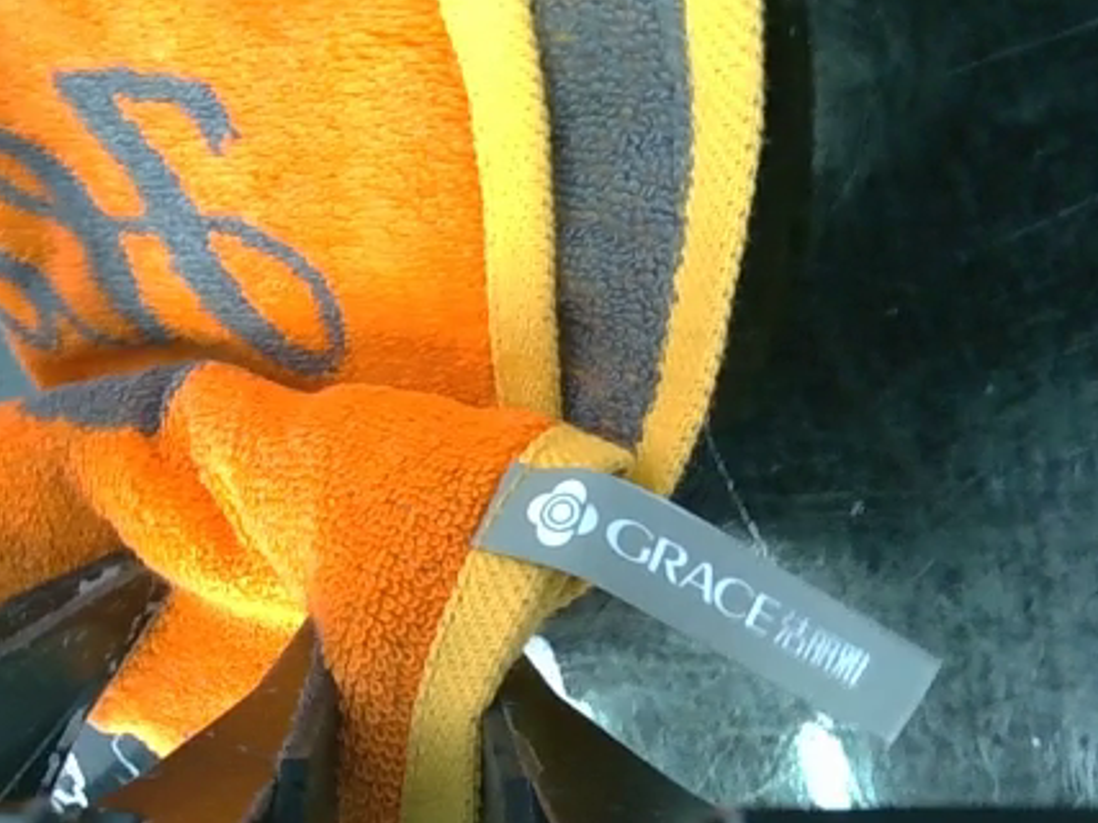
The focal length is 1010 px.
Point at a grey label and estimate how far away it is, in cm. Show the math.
Pixel: (592, 525)
Edges: (502, 489), (924, 692)
Span in the image = √((924 − 502)² + (692 − 489)²) = 468 px
Real span ≈ 5.5 cm
Depth = focal length × real span / span in the image = 1010 × 5.5 / 468 = 11.9 cm
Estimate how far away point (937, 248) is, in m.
0.111
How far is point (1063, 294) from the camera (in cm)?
10.7
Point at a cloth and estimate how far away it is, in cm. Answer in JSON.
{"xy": [232, 122], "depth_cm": 14.0}
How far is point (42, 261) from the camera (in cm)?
16.9
